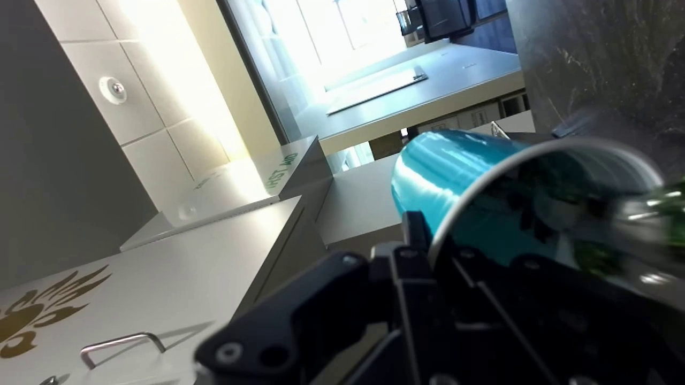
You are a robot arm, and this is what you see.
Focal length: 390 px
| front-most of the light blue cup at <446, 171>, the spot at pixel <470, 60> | The light blue cup at <446, 171> |
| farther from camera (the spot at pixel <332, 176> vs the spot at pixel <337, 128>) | The spot at pixel <337, 128> |
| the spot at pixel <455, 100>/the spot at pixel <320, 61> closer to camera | The spot at pixel <455, 100> |
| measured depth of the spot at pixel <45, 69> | 3.8 ft |
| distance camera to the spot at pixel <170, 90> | 9.7 ft |
